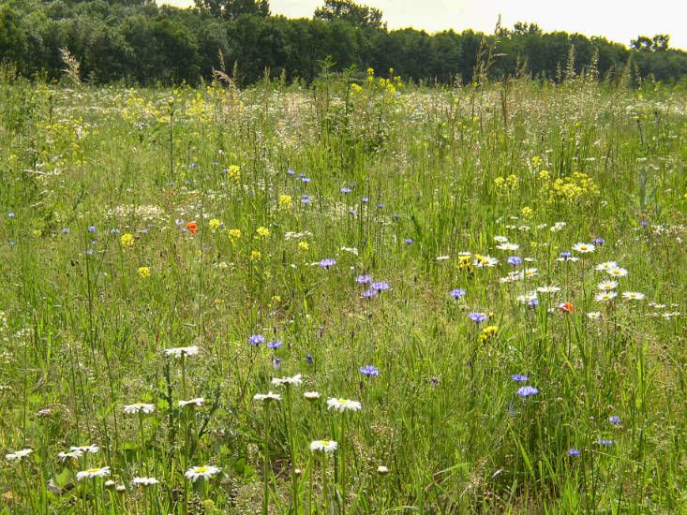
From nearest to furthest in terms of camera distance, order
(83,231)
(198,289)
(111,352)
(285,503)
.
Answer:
(285,503) → (111,352) → (198,289) → (83,231)

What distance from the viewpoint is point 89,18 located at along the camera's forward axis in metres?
46.8

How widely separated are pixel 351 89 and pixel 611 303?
19.4 feet

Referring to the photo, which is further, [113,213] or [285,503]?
[113,213]

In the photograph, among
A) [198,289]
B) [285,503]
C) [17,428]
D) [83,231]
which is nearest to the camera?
[285,503]

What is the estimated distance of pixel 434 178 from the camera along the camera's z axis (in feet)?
16.2

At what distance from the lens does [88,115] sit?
32.6ft

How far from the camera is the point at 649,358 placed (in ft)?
7.53

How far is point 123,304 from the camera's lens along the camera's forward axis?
3134mm

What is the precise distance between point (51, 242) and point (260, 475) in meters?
2.65

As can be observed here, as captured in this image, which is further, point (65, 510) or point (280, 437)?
point (280, 437)

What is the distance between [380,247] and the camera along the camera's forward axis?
12.2 feet

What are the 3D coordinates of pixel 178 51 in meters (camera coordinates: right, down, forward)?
(-11.80, -14.79, 43.85)

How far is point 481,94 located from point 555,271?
264 centimetres

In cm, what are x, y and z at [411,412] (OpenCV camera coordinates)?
(22, 50, 196)

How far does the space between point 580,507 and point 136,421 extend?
1424 mm

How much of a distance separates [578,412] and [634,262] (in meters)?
1.48

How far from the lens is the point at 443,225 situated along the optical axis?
408 cm

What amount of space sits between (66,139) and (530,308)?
5300mm

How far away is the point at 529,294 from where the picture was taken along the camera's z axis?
2.60 metres

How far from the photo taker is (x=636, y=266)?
10.8ft

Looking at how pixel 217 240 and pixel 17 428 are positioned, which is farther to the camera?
pixel 217 240

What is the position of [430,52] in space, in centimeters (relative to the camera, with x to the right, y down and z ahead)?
(1032, -2423, 7249)
